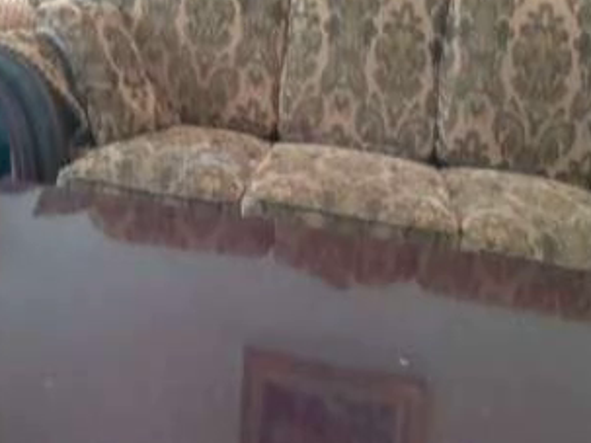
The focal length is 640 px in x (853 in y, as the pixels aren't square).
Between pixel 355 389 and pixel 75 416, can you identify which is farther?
pixel 355 389

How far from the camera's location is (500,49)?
2.180m

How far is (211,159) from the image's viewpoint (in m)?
1.865

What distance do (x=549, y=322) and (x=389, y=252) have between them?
312mm

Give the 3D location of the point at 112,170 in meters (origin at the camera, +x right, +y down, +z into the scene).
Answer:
(-0.524, -0.109, 1.771)

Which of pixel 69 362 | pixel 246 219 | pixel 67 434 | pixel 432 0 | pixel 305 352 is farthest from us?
pixel 432 0

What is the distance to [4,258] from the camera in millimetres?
1027

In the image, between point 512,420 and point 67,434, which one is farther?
point 512,420

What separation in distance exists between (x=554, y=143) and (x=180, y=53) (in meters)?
1.289

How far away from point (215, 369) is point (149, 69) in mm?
1605

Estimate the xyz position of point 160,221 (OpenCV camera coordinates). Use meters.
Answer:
(-0.277, 0.000, 1.280)

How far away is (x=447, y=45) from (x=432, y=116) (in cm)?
18.2

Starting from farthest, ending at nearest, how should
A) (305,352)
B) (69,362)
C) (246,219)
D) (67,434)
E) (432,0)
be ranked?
(432,0) → (246,219) → (305,352) → (69,362) → (67,434)

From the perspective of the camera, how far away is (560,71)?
2161 millimetres

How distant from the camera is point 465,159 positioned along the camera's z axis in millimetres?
2208

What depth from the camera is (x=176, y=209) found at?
1352 mm

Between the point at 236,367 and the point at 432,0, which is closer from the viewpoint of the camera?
the point at 236,367

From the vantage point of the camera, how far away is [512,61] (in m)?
2.175

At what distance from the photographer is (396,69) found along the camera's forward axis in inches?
87.95

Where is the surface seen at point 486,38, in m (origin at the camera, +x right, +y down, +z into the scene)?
(0.623, -0.452, 2.187)

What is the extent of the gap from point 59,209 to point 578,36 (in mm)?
1699

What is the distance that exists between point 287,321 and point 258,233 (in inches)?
13.60

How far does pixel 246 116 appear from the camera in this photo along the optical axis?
2271 mm
